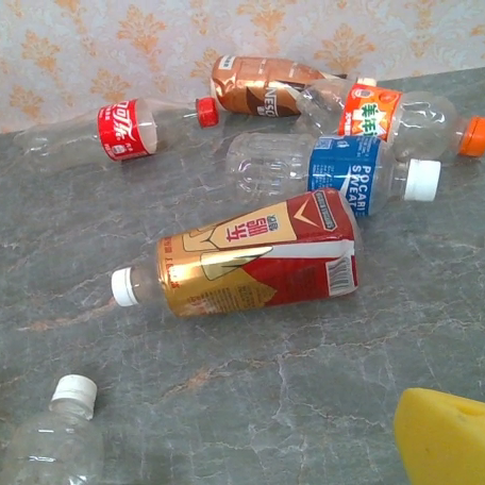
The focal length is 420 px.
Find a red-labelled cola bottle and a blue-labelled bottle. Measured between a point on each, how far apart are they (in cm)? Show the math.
Red-labelled cola bottle: pixel (123, 128), depth ≈ 44.3 cm
Blue-labelled bottle: pixel (341, 171), depth ≈ 30.6 cm
Gap across the image ≈ 19.6 cm
Depth gap = 44.3 - 30.6 = 13.7 cm
Total distance = √(gap across the image² + depth gap²) = √(19.6² + 13.7²) = 23.9 cm
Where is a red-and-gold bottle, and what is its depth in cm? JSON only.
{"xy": [262, 256], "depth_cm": 27.9}
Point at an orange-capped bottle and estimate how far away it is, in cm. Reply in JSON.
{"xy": [405, 112], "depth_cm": 33.4}
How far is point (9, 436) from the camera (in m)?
0.326
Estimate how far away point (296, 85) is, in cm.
41.0
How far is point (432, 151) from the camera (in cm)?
34.6
